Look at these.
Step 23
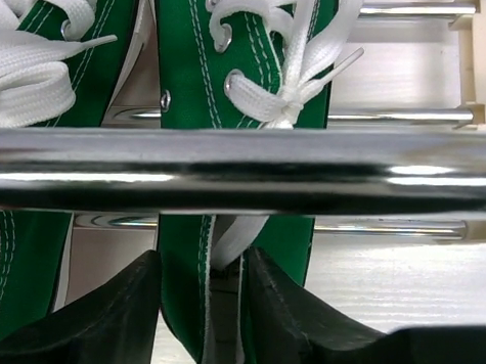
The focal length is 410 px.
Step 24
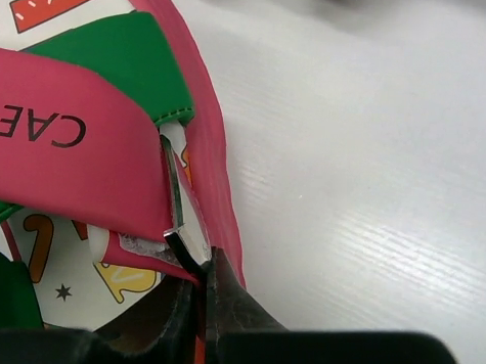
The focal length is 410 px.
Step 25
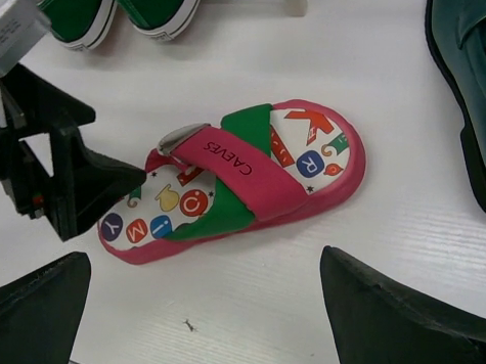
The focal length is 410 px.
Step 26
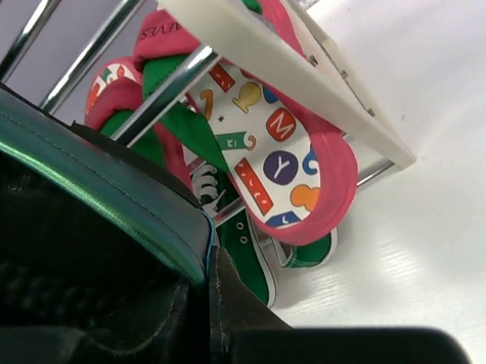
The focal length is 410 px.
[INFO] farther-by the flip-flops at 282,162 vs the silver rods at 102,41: 0.07 m
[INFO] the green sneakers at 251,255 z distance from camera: 0.48 m
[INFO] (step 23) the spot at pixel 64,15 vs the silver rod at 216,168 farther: the spot at pixel 64,15
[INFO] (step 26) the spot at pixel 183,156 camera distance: 0.38 m
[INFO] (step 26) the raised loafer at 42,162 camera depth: 0.10 m
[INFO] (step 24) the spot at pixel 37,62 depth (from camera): 0.11 m
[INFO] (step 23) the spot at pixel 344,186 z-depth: 0.11 m
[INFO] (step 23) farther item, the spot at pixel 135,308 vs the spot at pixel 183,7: the spot at pixel 183,7
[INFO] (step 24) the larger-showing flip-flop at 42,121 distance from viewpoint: 0.11 m
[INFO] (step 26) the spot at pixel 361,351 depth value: 0.03 m
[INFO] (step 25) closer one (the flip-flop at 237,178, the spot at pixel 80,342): the flip-flop at 237,178
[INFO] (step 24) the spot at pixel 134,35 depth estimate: 0.14 m
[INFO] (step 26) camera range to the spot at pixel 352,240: 0.48 m
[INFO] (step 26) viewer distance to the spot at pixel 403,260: 0.45 m
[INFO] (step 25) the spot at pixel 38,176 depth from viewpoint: 0.26 m
